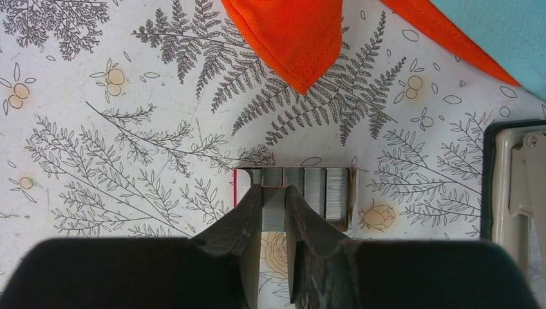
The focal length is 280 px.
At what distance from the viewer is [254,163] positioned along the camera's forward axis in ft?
0.56

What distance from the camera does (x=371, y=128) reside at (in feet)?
0.55

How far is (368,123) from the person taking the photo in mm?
166

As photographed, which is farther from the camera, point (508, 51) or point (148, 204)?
point (148, 204)

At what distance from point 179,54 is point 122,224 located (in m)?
0.12

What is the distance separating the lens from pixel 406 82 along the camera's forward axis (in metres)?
0.16

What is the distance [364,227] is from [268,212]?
0.06m

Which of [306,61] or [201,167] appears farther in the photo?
[201,167]

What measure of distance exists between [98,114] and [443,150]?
21.2 cm

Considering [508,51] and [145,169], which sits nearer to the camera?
[508,51]

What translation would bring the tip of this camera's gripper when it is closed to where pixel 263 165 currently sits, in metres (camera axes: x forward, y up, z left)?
(0.023, 0.013, 0.007)

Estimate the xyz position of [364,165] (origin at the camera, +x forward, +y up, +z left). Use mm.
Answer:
(170, -5, -54)

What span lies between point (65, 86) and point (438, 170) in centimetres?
23.4

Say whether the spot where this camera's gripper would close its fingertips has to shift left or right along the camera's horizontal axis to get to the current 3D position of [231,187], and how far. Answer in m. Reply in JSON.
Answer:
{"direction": "left", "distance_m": 0.027}

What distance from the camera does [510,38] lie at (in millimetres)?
137

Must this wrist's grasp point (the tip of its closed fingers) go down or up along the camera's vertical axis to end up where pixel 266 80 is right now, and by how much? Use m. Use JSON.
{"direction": "up", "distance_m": 0.064}

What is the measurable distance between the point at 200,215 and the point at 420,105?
0.494 feet

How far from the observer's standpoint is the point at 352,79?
0.532 ft

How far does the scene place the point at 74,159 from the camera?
6.91 inches

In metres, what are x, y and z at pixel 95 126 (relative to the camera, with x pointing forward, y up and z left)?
(0.172, 0.019, 0.112)

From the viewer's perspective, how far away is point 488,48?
14.2 centimetres

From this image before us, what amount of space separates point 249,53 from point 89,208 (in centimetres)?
14.3

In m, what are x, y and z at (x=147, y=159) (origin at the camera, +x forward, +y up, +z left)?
(0.174, -0.001, 0.080)

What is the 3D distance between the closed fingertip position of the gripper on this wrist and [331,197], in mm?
39

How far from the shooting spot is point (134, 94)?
16.8 cm
